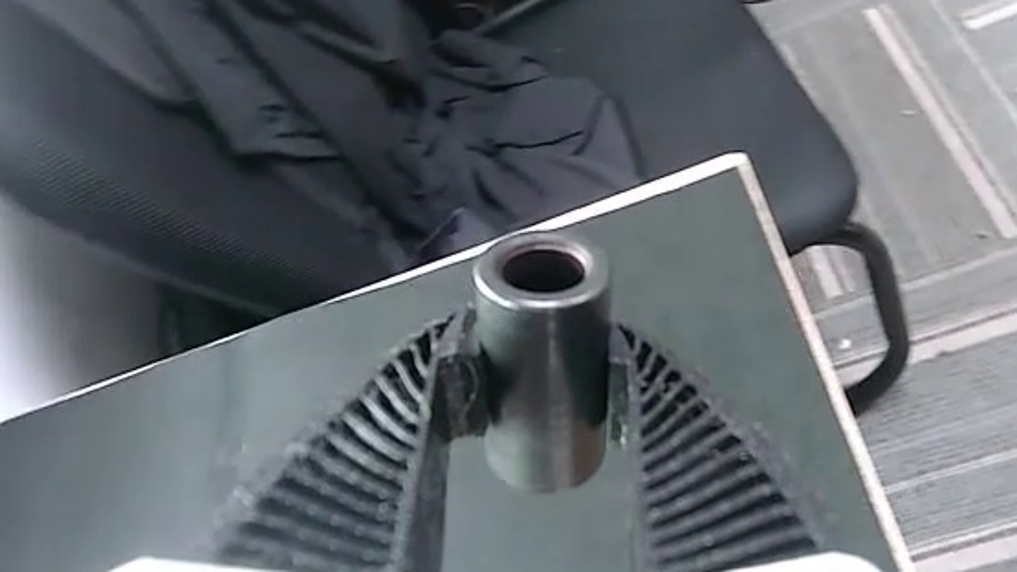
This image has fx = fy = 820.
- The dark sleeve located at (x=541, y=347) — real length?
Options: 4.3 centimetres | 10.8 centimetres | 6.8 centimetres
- 4.3 centimetres
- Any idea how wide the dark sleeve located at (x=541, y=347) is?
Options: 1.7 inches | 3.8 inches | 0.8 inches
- 0.8 inches
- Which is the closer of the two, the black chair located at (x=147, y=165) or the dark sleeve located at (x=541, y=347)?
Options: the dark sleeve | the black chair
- the dark sleeve
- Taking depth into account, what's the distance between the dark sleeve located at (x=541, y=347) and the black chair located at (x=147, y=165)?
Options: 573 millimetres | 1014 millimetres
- 573 millimetres
